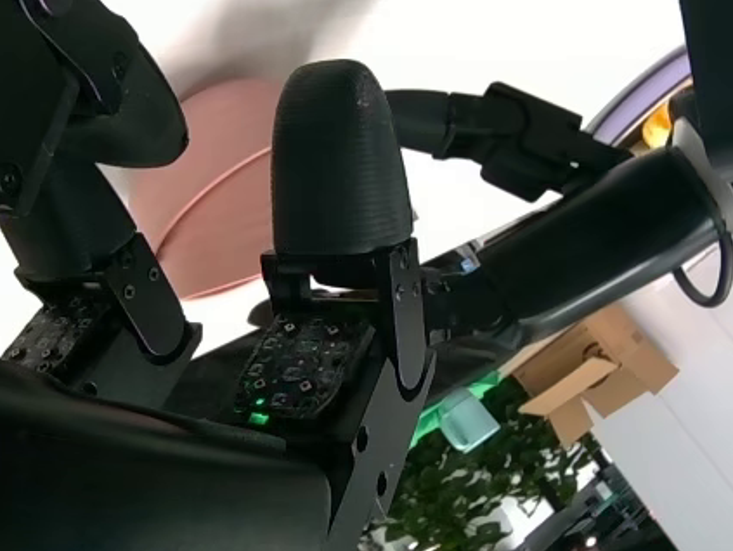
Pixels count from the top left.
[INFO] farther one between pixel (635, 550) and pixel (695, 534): pixel (635, 550)
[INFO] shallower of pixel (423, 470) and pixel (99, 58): pixel (99, 58)
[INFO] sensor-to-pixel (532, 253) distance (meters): 0.25
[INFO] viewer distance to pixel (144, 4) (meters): 0.24
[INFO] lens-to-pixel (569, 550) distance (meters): 4.08
